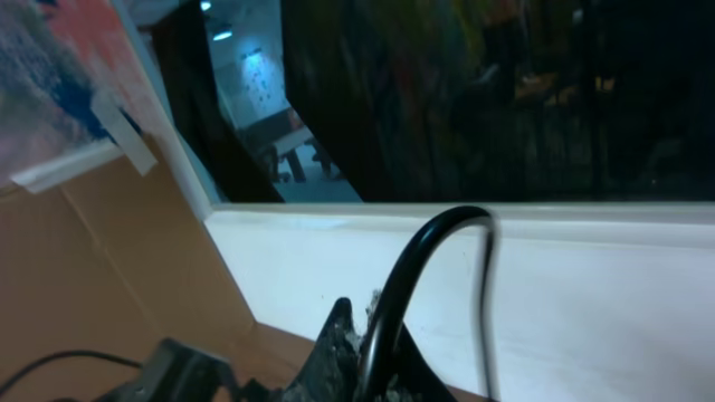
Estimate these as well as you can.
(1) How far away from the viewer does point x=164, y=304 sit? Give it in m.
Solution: 0.883
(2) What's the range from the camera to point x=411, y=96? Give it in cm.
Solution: 52.5
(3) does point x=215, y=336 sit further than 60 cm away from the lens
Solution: Yes.
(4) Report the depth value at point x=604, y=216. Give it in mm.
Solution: 433
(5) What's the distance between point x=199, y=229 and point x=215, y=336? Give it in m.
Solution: 0.304
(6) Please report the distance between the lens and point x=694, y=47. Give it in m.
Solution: 0.351
